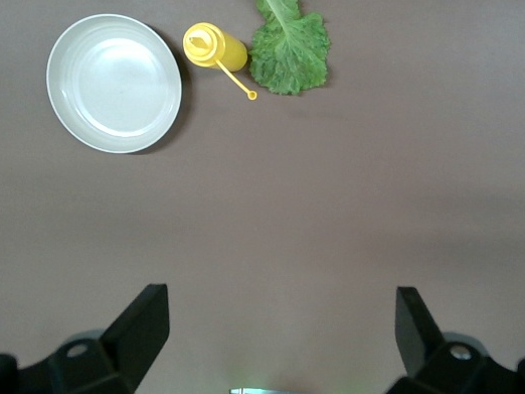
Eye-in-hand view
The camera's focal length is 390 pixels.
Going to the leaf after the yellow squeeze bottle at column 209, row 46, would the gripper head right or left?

Right

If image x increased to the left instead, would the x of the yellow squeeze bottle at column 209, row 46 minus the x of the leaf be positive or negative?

Positive

